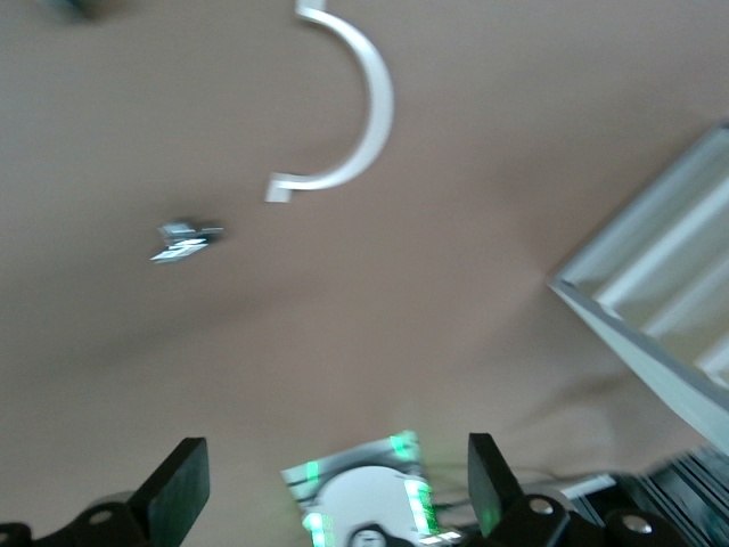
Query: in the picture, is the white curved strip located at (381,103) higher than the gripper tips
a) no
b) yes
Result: b) yes
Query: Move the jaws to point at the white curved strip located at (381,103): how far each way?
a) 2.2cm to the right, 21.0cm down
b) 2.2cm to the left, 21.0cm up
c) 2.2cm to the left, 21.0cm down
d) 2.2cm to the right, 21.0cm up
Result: d) 2.2cm to the right, 21.0cm up
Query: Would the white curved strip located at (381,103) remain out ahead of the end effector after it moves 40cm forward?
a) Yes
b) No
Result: b) No
